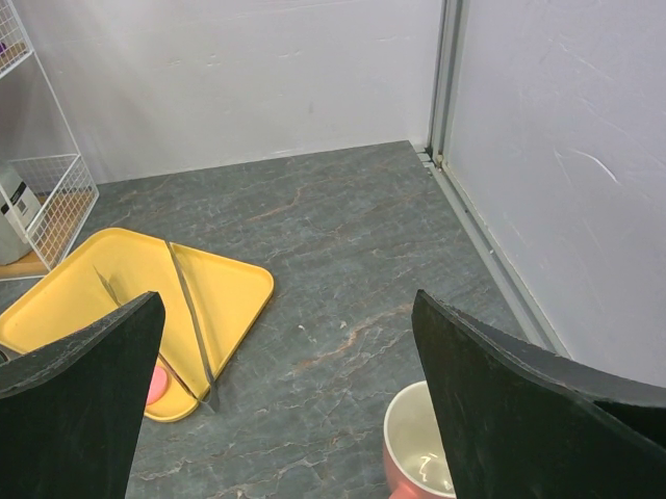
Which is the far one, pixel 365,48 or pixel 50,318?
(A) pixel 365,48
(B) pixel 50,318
A
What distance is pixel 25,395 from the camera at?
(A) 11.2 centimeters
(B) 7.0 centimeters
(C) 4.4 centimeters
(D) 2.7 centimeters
B
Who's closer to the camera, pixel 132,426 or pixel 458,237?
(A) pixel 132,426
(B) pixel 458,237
A
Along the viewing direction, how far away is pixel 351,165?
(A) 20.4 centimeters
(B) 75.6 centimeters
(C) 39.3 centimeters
B
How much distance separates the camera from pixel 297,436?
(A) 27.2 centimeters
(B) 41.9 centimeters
B
